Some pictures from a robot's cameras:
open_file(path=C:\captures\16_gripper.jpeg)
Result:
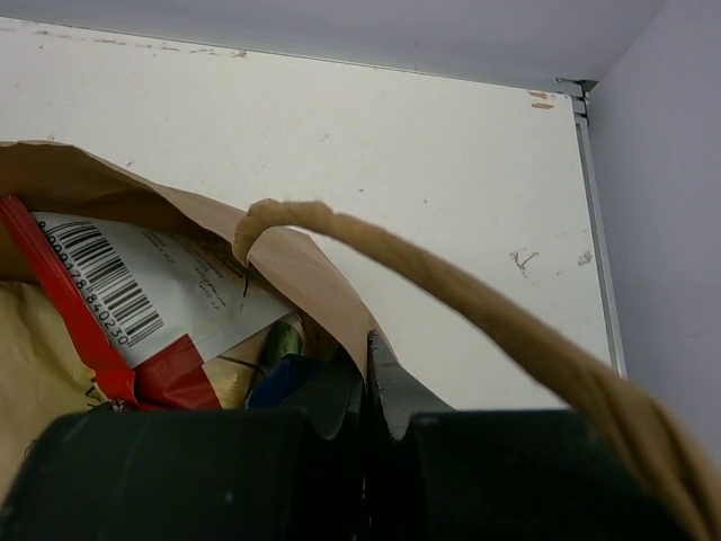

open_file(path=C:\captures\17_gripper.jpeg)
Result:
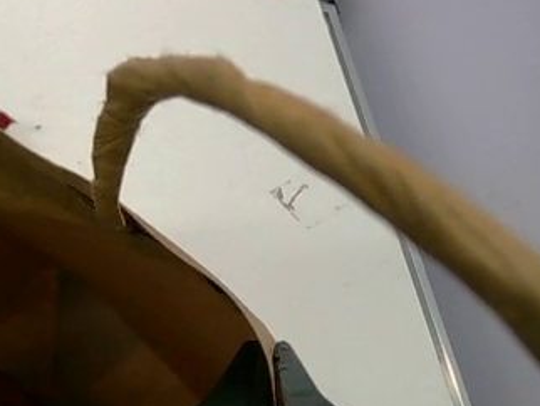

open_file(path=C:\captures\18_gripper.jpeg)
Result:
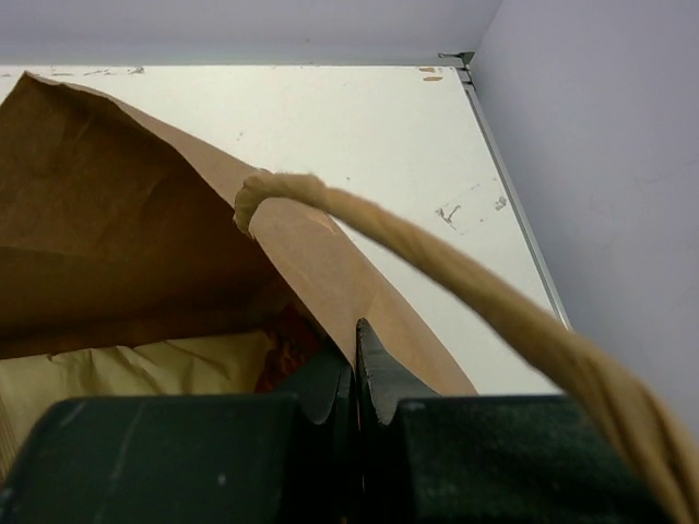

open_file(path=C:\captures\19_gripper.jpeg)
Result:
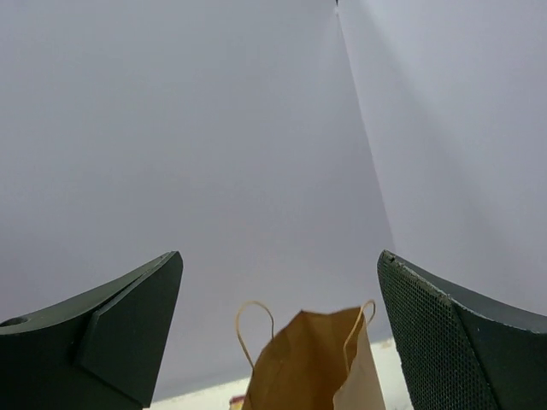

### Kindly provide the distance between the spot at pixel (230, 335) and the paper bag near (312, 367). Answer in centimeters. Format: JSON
{"result_cm": 45.5}

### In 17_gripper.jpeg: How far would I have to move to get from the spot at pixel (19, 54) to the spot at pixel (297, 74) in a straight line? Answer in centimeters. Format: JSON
{"result_cm": 24.3}

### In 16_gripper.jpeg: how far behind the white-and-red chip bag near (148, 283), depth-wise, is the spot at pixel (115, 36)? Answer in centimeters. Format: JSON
{"result_cm": 33.8}

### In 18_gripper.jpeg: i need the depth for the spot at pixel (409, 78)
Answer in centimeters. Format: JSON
{"result_cm": 62.5}

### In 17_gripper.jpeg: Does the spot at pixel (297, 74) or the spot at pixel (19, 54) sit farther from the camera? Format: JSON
{"result": "spot at pixel (297, 74)"}

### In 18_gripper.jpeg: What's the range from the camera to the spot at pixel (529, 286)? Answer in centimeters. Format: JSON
{"result_cm": 51.7}

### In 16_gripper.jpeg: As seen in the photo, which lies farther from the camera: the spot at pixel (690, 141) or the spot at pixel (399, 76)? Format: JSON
{"result": "spot at pixel (399, 76)"}

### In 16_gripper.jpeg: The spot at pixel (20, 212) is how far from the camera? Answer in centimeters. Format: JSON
{"result_cm": 18.7}

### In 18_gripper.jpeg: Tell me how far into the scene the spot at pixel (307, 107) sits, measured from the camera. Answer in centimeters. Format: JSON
{"result_cm": 56.4}

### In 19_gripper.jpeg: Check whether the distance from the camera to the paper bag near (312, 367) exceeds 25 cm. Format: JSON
{"result": true}

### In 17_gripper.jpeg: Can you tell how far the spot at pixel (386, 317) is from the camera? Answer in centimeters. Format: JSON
{"result_cm": 52.9}

